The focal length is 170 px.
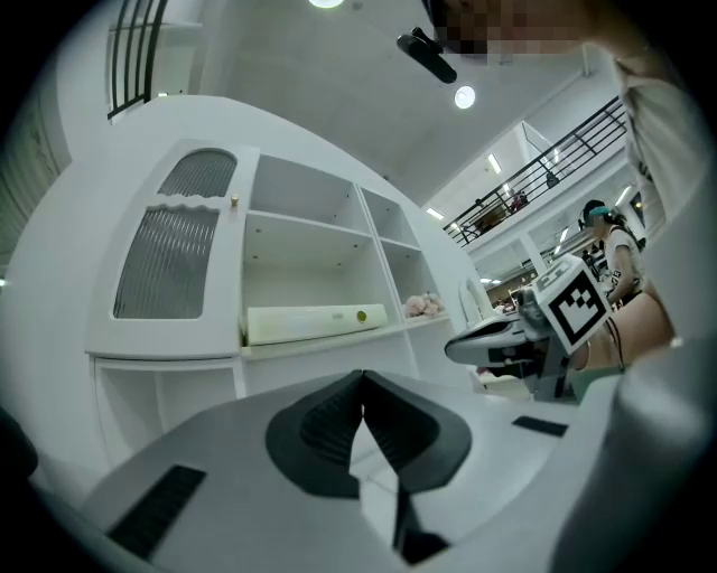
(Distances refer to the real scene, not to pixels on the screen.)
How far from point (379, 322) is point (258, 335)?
0.27 meters

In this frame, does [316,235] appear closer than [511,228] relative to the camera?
Yes

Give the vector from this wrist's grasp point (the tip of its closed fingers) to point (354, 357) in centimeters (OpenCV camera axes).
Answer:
(-2.1, 20.4, 47.2)

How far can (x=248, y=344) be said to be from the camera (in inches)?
9.72

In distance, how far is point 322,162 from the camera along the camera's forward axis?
1060 millimetres

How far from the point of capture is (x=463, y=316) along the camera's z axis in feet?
3.98

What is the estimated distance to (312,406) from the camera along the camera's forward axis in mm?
65

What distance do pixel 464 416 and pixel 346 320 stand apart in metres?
0.30

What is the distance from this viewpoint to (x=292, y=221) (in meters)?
0.40

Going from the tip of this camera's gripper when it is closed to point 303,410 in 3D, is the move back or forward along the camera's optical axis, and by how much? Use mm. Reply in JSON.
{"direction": "back", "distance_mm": 48}

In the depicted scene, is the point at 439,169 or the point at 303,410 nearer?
the point at 303,410

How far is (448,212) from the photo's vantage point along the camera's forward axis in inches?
208.40

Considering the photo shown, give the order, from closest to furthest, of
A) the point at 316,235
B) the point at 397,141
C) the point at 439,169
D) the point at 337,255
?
the point at 316,235 < the point at 337,255 < the point at 397,141 < the point at 439,169

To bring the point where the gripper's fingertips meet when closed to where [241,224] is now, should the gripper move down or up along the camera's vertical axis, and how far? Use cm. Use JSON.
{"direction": "up", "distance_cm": 18.6}

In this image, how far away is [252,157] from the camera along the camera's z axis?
399 mm

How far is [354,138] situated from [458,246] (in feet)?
11.17

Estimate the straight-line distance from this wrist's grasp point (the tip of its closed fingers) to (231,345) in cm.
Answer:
23.5

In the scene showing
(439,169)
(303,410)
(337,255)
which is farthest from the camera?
(439,169)

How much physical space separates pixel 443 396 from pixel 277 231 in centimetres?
47.7

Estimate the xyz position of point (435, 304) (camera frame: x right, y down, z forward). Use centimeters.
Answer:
(26.8, 6.5, 55.6)

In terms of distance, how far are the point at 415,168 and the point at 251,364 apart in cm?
542.2

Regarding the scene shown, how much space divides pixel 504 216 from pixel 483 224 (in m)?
0.59

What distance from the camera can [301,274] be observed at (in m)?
0.60

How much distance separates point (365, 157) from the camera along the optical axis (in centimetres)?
361.3

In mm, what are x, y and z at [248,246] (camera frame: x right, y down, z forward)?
(-319, -115, 434)

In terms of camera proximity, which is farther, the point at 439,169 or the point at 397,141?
the point at 439,169

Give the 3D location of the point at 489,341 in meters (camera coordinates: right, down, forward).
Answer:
(0.150, 0.064, 0.161)
